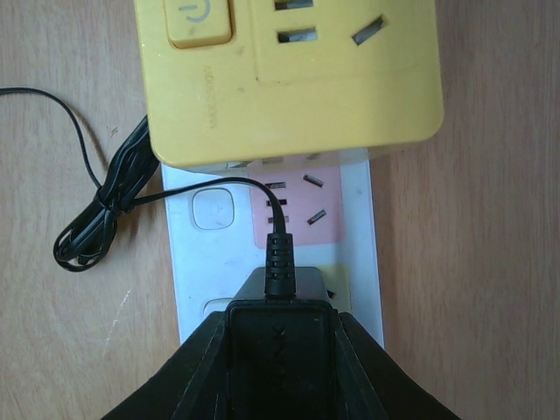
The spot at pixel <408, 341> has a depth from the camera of 6.3 inches.
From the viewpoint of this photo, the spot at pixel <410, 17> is 2.6 inches away.
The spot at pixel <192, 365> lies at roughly 2.5 inches from the camera.
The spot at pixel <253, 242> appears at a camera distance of 5.0 inches.
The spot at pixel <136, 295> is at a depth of 6.3 inches.
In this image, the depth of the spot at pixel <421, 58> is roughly 2.6 inches.
